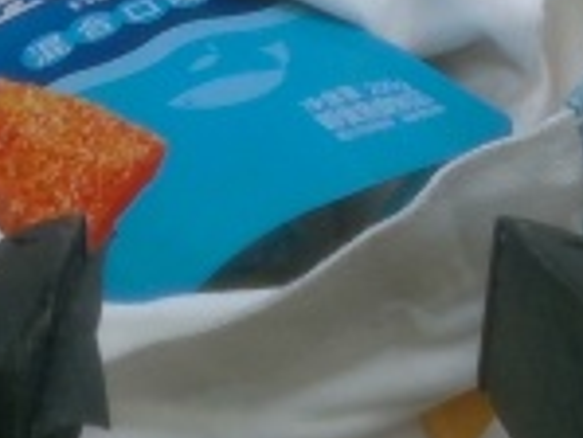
Range to the packet at (244, 123)? Say it as you would aloud. -> twenty-one centimetres
Could you estimate how far point (314, 127) is from the camera? Say it as you would aloud. -> twenty centimetres
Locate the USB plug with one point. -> not in this picture
